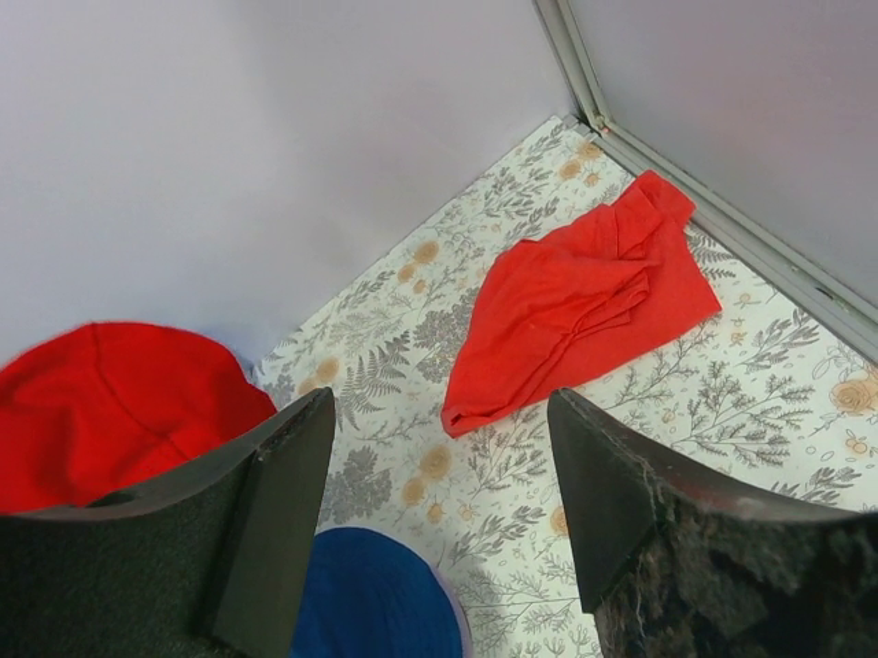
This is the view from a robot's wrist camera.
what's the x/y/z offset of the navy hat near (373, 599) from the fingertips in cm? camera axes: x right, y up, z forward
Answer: [-5.2, -18.1, 25.3]
